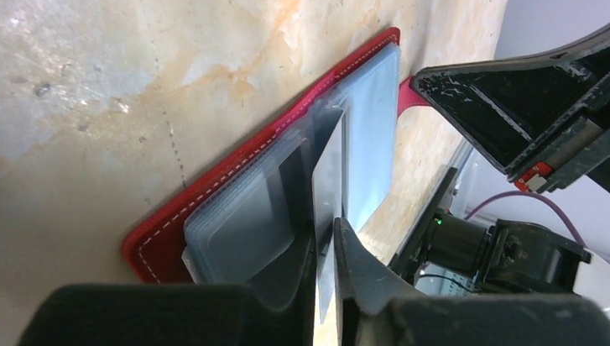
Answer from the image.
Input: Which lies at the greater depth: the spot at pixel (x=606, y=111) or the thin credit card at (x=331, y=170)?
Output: spot at pixel (x=606, y=111)
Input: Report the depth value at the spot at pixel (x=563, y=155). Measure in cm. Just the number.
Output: 17.9
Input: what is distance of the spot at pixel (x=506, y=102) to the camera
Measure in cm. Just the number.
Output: 19.7
